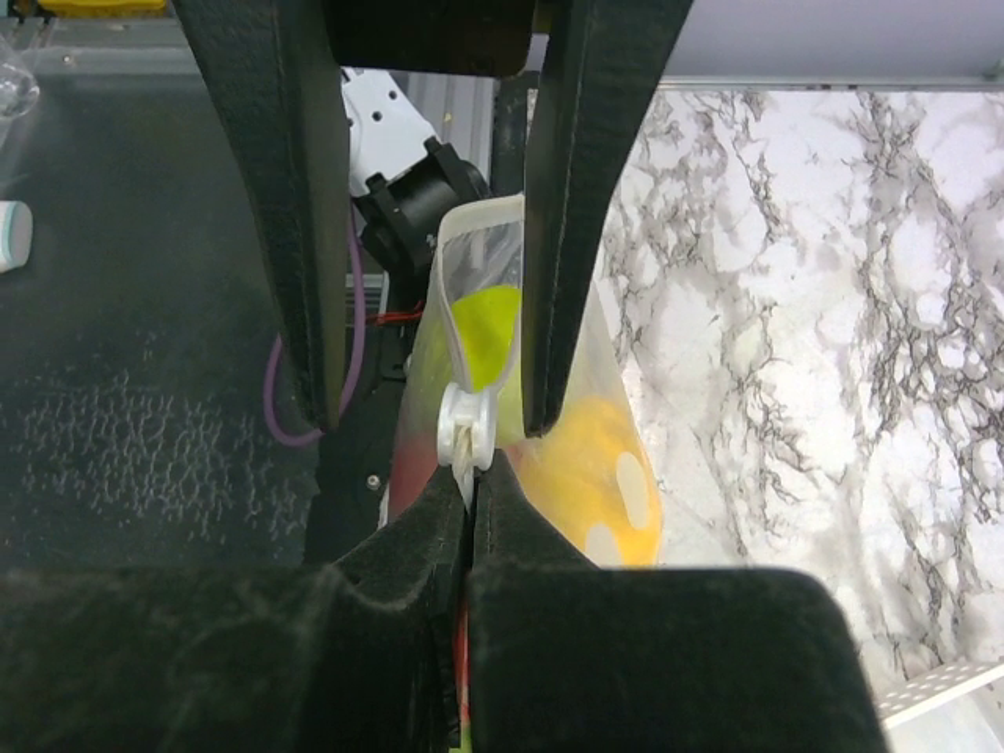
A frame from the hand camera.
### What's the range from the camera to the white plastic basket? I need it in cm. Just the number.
40.9

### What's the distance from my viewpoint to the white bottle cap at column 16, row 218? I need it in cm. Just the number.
57.5

